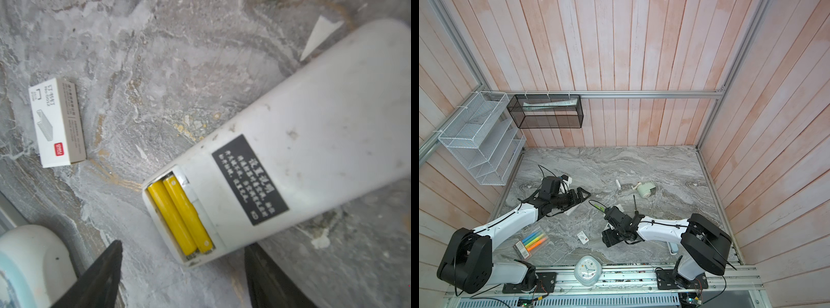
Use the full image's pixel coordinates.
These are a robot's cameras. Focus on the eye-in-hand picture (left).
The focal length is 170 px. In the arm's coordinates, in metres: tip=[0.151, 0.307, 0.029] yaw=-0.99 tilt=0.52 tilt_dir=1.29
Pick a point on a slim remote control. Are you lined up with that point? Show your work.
Slim remote control: pixel (321, 120)
Going straight down, the gripper lands at: (180, 249)
Offset right in the image ≈ 0.061 m
Offset up in the image ≈ 0.064 m
Image right, in the arm's axes = (cos(yaw), sin(yaw)) = (cos(-0.99), sin(-0.99)) = (0.549, -0.836)
Image up, in the arm's axes = (-sin(yaw), cos(yaw)) = (0.836, 0.549)
Move = offset right × image right + offset up × image up = 0.061 × (0.549, -0.836) + 0.064 × (0.836, 0.549) = (0.087, -0.016) m
Target = tip + move = (0.151, 0.307) + (0.087, -0.016) = (0.238, 0.291) m
Distance to move = √(0.087² + (-0.016)²) = 0.088 m
Lined up (within 0.02 m)? 0.088 ≥ 0.02, so no
